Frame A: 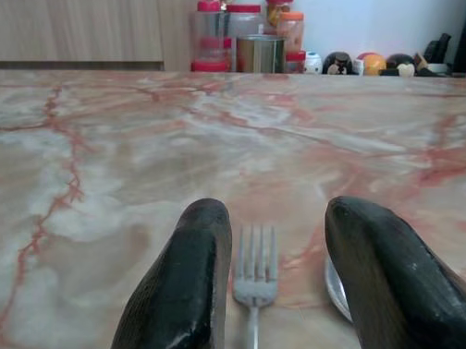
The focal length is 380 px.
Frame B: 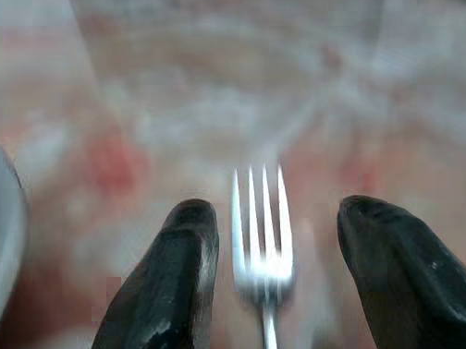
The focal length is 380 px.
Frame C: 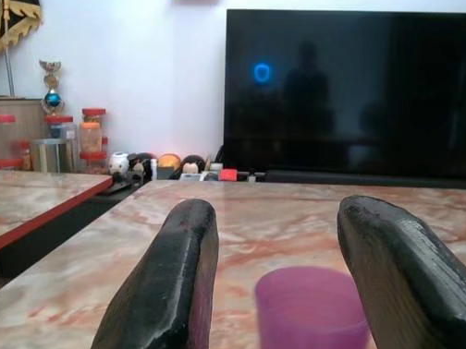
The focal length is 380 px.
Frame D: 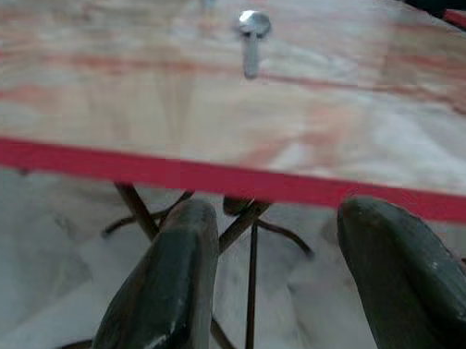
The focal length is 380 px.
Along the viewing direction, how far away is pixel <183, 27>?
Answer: It's roughly 38.9 centimeters from the lens.
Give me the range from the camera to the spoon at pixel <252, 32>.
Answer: I'd say 39.3 centimeters.
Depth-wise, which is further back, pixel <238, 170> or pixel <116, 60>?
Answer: Farther: pixel <116, 60>
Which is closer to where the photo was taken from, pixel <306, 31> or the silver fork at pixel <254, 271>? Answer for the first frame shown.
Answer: The silver fork at pixel <254, 271> is in front.
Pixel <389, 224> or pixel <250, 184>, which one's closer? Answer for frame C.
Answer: It looks like pixel <389, 224> is nearer.
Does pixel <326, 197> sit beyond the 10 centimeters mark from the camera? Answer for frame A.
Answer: yep
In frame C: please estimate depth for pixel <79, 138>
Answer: It's roughly 148.1 centimeters from the lens.
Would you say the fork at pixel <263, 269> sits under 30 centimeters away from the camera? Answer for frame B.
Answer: yep
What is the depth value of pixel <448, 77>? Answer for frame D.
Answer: Estimated at 36.2 centimeters.
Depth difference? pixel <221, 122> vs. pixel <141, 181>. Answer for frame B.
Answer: The gap is 4.0 centimeters.
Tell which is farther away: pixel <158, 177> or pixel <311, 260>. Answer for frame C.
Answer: Looks like pixel <158, 177>.
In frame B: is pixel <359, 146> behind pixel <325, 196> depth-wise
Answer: yep
